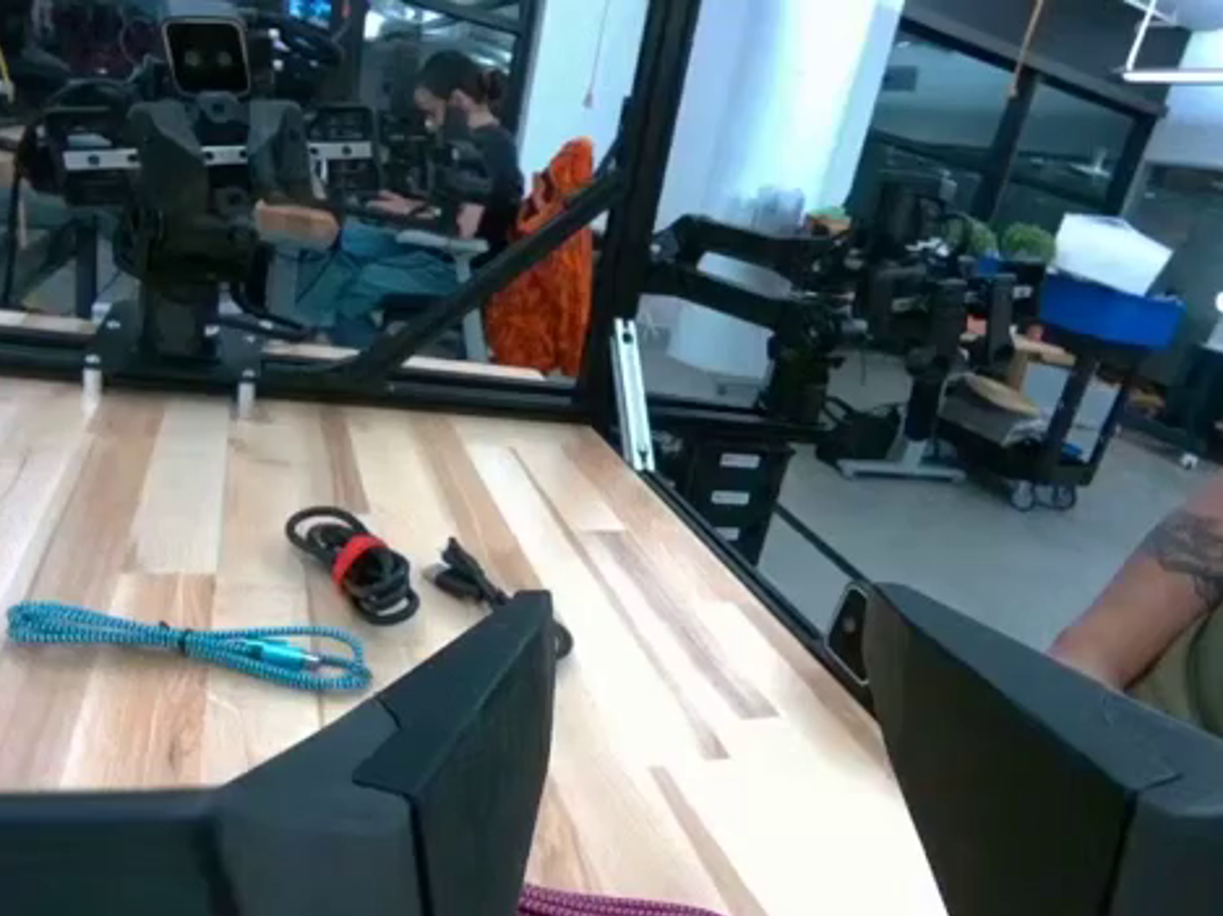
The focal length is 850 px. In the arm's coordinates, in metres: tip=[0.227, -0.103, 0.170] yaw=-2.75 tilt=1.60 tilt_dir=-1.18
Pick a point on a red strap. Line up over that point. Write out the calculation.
Red strap: at (366, 544)
Where the gripper would land: below the image
Offset right in the image: about -0.119 m
Offset up in the image: about 0.311 m
Image right, in the arm's axes = (cos(yaw), sin(yaw)) = (cos(-2.75), sin(-2.75)) = (-0.924, -0.382)
Image up, in the arm's axes = (-sin(yaw), cos(yaw)) = (0.382, -0.924)
Move = offset right * image right + offset up * image up = -0.119 * (-0.924, -0.382) + 0.311 * (0.382, -0.924) = (0.229, -0.242) m
New position = tip + move = (0.227, -0.103) + (0.229, -0.242) = (0.456, -0.345) m
Length of the move = sqrt(0.229^2 + (-0.242)^2) = 0.333 m
Already lined up (within 0.02 m)? 0.333 >= 0.02, so no
